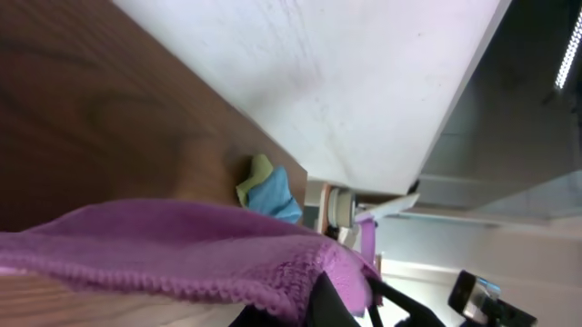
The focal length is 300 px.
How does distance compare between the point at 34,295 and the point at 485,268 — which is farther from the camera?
the point at 485,268

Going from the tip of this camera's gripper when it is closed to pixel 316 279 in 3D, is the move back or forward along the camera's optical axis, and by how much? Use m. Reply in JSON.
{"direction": "back", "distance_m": 0.021}

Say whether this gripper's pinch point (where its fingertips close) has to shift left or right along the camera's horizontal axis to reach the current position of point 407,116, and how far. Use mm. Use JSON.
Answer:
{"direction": "right", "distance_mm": 222}

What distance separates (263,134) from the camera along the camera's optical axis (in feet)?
2.11

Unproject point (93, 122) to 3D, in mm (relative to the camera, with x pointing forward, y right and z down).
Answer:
(269, -183, -39)

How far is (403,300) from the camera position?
0.28 metres

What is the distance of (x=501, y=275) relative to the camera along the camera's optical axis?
104.01 inches

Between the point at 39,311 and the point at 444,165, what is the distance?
85.91 inches

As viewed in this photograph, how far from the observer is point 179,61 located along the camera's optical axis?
0.38 m

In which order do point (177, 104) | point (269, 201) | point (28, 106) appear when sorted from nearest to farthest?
1. point (28, 106)
2. point (177, 104)
3. point (269, 201)

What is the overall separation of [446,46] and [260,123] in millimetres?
385

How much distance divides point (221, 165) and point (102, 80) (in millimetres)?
236

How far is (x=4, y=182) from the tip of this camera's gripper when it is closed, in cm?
23.5

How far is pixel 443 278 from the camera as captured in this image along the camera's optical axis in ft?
9.66

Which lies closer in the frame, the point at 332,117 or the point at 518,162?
the point at 332,117

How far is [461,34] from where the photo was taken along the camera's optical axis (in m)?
0.33

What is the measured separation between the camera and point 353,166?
965mm

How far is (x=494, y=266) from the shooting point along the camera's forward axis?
2662 mm

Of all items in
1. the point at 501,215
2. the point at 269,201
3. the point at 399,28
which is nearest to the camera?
the point at 399,28

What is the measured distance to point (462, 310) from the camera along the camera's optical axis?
273 millimetres

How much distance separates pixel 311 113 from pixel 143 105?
330mm

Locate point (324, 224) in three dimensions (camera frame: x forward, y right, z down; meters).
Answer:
(1.310, 0.138, 0.269)

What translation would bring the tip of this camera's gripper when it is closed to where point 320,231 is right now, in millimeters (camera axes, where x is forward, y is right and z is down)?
(1167, 119, 253)

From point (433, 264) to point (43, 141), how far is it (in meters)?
3.22

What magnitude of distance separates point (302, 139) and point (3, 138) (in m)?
0.58

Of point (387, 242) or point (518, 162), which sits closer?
point (518, 162)

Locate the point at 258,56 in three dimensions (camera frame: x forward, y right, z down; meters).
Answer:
(0.406, -0.047, -0.148)
